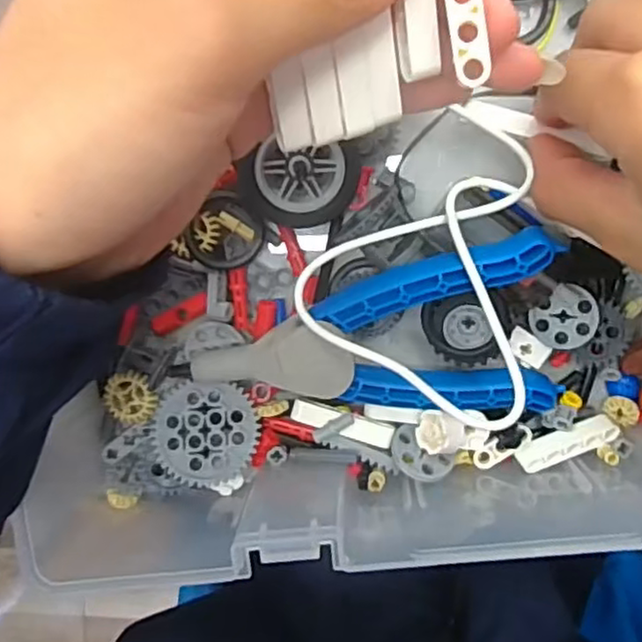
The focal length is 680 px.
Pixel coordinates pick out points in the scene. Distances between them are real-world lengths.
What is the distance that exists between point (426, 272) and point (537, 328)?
2.19 inches

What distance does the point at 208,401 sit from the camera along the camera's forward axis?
0.255 m

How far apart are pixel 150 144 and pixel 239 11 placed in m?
0.029

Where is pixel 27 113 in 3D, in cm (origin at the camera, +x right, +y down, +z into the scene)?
(-5.2, -3.7, 11.9)

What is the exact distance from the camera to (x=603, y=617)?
385mm

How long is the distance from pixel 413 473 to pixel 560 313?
0.259ft

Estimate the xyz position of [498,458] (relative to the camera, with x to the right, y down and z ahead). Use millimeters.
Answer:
(66, 51, 256)

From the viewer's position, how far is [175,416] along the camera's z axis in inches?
10.02

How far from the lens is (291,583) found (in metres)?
0.386

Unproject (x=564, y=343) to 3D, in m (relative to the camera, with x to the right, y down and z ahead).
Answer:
(0.089, 0.008, 0.249)

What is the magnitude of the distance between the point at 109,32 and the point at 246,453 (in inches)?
6.64

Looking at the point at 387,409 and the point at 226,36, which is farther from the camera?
the point at 387,409

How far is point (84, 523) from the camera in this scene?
0.256 m

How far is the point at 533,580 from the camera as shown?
0.325 metres

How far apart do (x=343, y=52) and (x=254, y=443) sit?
0.148 m

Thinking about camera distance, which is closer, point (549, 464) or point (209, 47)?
point (209, 47)

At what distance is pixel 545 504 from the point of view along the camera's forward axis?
258 millimetres

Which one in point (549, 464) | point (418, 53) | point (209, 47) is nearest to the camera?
point (209, 47)

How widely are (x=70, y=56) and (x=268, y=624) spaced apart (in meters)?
0.328

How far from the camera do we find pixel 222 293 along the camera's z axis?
254 millimetres

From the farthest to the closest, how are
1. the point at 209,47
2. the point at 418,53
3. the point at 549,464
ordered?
the point at 549,464
the point at 418,53
the point at 209,47

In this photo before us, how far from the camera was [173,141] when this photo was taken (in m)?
0.123

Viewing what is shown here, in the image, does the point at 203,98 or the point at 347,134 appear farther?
the point at 347,134
